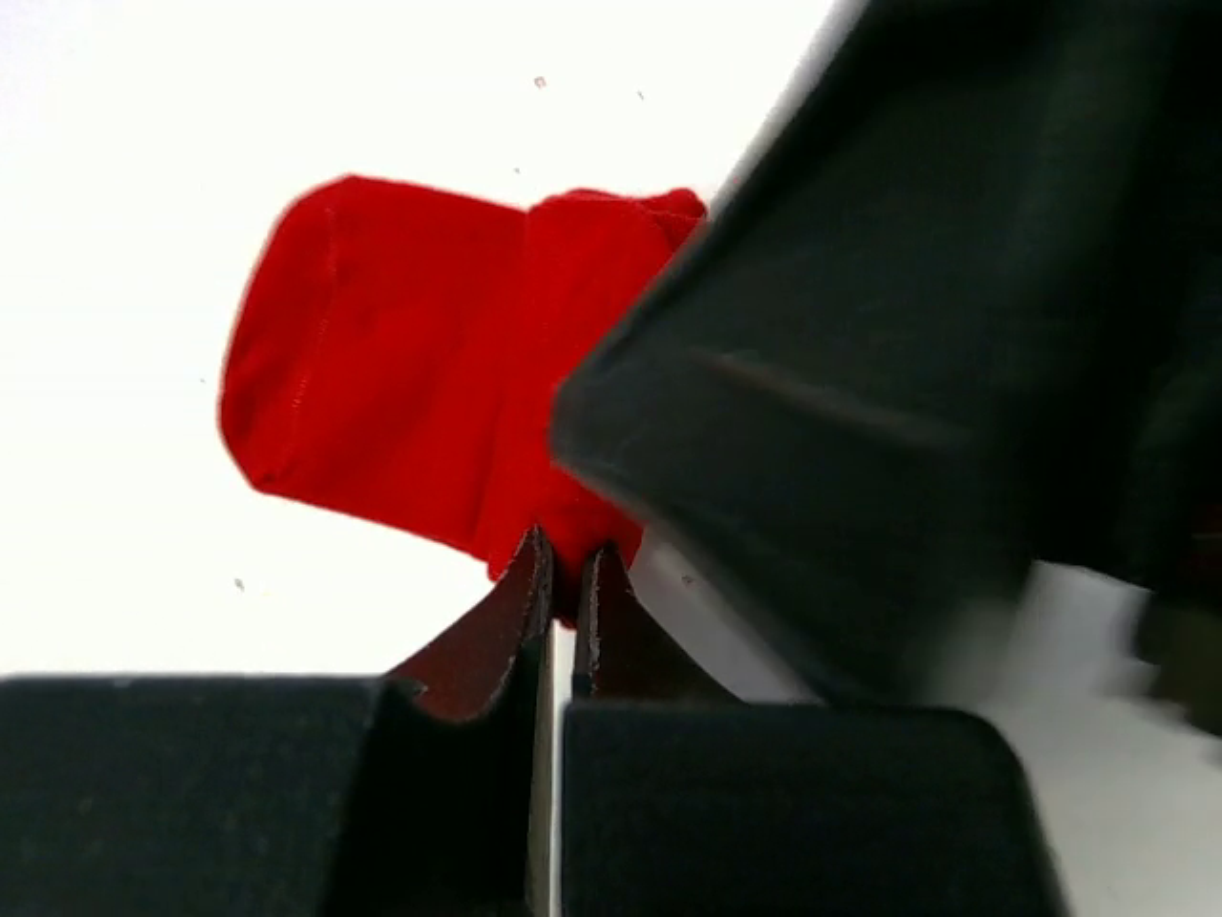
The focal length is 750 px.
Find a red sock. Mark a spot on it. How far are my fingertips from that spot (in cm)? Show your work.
Where the fingertips would meet: pixel (578, 552), depth ≈ 14.9 cm
Red sock: pixel (413, 323), depth ≈ 17.3 cm
Ahead = object depth − fingertip depth = 17.3 − 14.9 = 2.4 cm
Right of the fingertips ≈ -3.9 cm
Down from the fingertips ≈ -5.0 cm
Straight-line distance = √(ahead² + right² + down²) = √(2.4² + (-3.9)² + (-5.0)²) = 6.8 cm
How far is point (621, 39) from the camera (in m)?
0.184
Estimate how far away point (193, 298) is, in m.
0.189
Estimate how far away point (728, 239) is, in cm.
9.0
